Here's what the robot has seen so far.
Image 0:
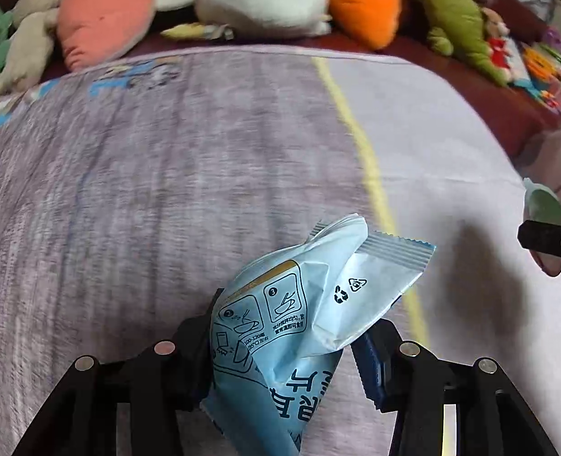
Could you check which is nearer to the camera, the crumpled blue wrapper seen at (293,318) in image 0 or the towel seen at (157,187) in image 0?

crumpled blue wrapper

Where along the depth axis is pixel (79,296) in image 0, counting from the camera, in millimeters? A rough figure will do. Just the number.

148

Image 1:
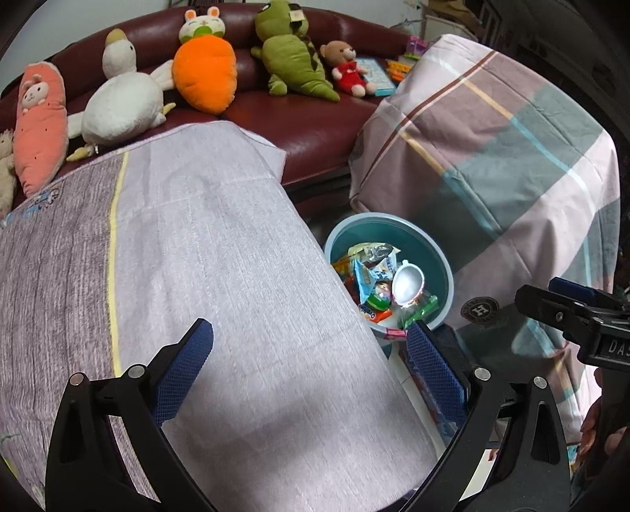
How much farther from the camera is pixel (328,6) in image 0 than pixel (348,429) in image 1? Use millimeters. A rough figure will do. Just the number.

391

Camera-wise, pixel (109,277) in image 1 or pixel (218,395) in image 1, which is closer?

pixel (218,395) in image 1

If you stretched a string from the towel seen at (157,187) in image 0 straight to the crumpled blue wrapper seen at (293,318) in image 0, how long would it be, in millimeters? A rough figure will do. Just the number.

165

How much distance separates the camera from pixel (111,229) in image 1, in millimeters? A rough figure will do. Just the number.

263

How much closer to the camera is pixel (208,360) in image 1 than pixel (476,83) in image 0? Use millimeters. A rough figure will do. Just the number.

363

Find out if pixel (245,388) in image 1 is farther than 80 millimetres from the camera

Yep.

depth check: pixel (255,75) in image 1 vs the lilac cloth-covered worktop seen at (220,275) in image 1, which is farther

pixel (255,75) in image 1

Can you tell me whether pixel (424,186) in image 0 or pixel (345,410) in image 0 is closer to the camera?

pixel (345,410) in image 0

